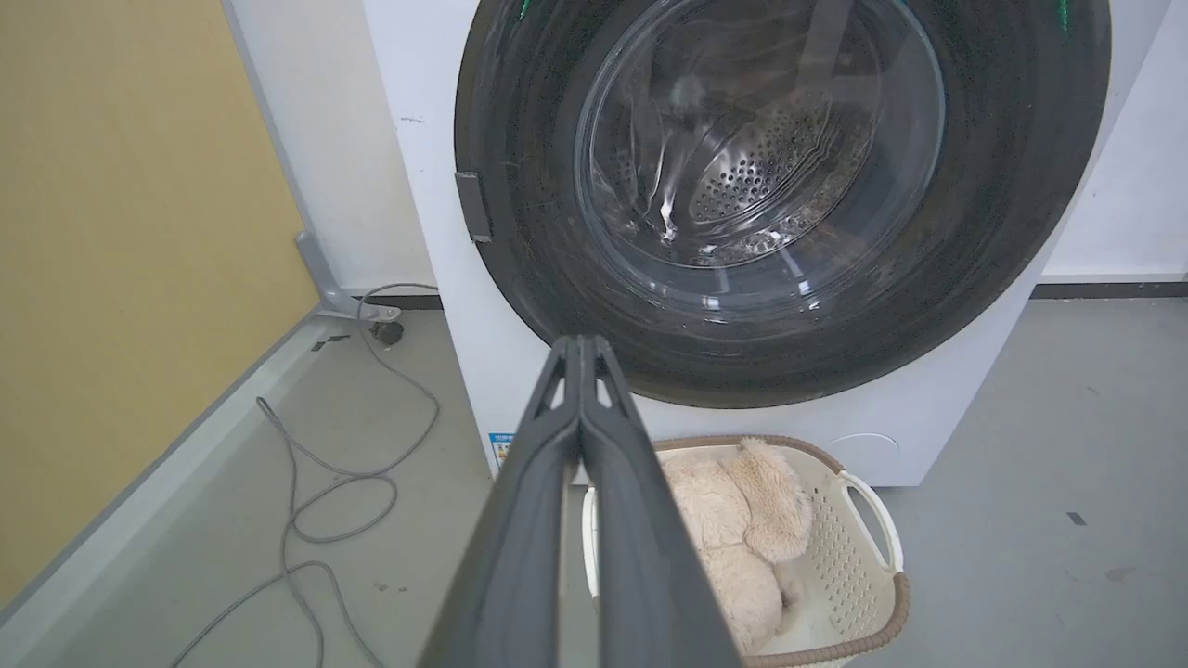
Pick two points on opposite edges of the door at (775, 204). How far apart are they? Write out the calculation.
Physical size ~ 48.7 cm
Edge pixels: (461, 204), (1068, 204)
Apparent size = 1068 - 461 = 607 px
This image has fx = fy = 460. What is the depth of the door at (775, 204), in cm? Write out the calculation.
Distance from the camera = focal length * physical size / apparent size = 460 * 48.7 / 607 = 36.9 cm
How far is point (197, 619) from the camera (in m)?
0.581
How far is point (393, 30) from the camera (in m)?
0.346
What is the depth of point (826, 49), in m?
0.354
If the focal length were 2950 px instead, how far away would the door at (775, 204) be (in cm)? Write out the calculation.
Distance from the camera = focal length * physical size / apparent size = 2950 * 48.7 / 607 = 236.7 cm
